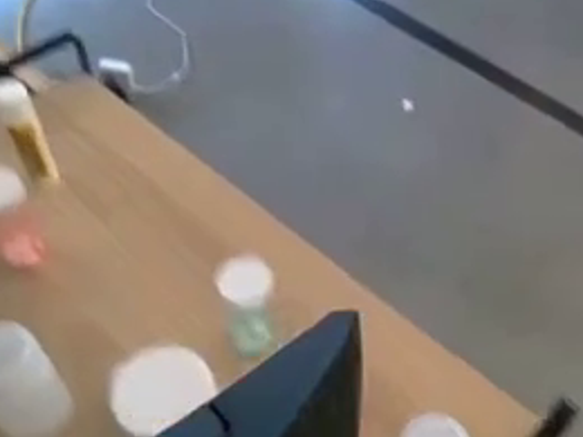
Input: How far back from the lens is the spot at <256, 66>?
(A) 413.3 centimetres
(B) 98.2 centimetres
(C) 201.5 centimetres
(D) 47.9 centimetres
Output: C
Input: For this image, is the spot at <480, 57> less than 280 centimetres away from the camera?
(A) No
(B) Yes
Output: B
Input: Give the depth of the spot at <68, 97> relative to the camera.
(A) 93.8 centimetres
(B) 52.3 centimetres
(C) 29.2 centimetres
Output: B
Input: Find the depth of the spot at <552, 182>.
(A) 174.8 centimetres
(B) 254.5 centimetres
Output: A
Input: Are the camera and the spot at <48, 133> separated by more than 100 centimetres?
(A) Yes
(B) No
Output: B
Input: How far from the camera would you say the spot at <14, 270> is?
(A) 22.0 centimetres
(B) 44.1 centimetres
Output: B
